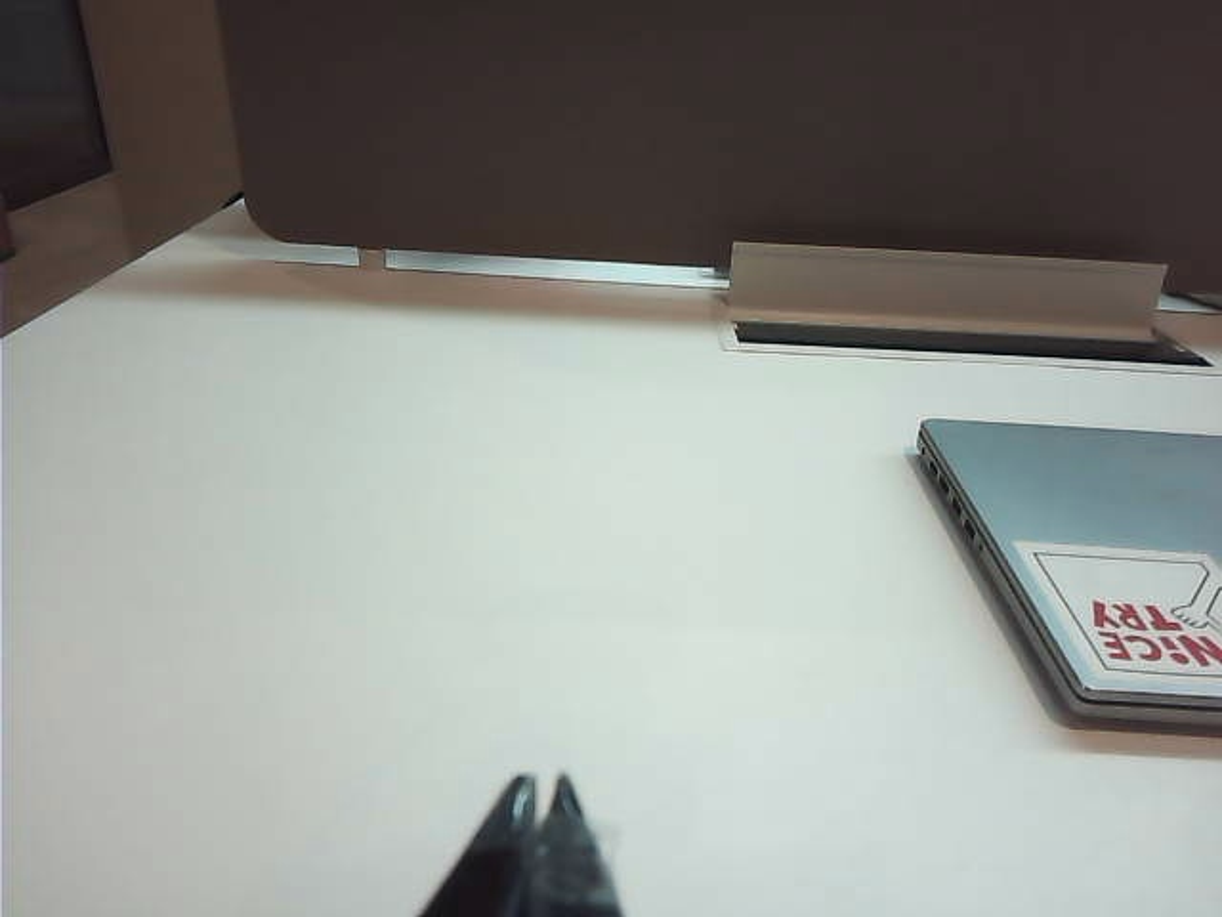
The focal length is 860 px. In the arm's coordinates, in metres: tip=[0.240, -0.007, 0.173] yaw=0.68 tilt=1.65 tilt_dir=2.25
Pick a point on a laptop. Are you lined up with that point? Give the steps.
Laptop: at (1089, 554)
Spot straight below the gripper: below the picture
Gap right in the picture ≈ 0.221 m
Gap up in the picture ≈ 0.272 m
Picture right, in the arm's axes = (cos(yaw), sin(yaw)) = (cos(0.68), sin(0.68)) = (0.778, 0.629)
Picture up, in the arm's axes = (-sin(yaw), cos(yaw)) = (-0.629, 0.778)
Move = gap right * picture right + gap up * picture up = 0.221 * (0.778, 0.629) + 0.272 * (-0.629, 0.778) = (0.001, 0.351) m
New position = tip + move = (0.240, -0.007) + (0.001, 0.351) = (0.241, 0.344) m
Distance to move = sqrt(0.001^2 + 0.351^2) = 0.351 m
Lined up (within 0.02 m)? 0.351 >= 0.02, so no
